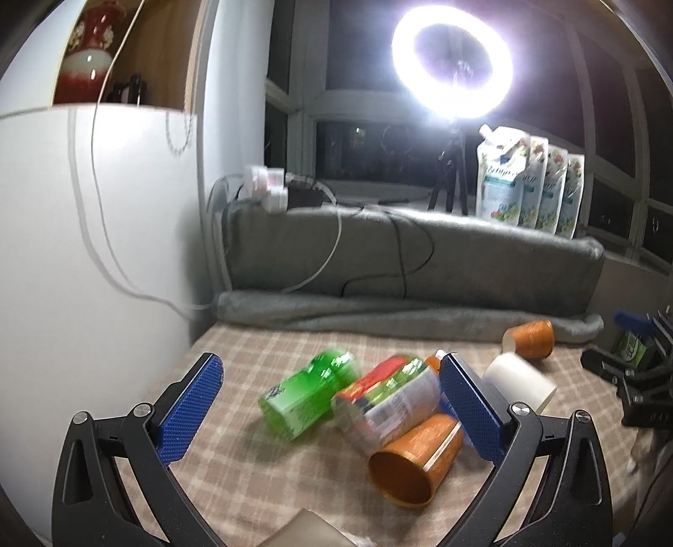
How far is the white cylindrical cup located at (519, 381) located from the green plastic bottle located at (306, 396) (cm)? 24.9
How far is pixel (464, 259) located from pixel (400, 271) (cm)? 11.5
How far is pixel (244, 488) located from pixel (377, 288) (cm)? 36.3
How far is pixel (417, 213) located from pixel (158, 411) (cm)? 43.8
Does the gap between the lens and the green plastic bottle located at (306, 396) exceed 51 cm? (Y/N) N
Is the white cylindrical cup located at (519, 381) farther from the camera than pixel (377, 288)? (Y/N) N
